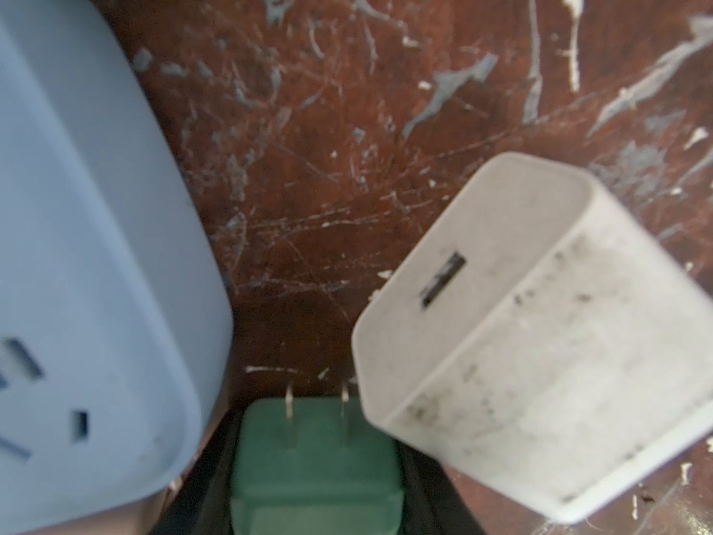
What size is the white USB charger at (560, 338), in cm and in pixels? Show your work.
True span: about 4.9 cm
Edges: (435, 458), (658, 245)
Span in the image = sqrt((658 - 435)^2 + (458 - 245)^2) = 308 px
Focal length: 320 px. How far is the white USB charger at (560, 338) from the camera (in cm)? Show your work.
Distance from the camera = focal length * true span / span in the image = 320 * 4.9 / 308 = 5.1 cm
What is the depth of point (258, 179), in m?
0.071
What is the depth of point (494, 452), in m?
0.061
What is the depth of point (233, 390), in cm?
9.3
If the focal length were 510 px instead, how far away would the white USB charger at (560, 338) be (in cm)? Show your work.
Distance from the camera = focal length * true span / span in the image = 510 * 4.9 / 308 = 8.1 cm
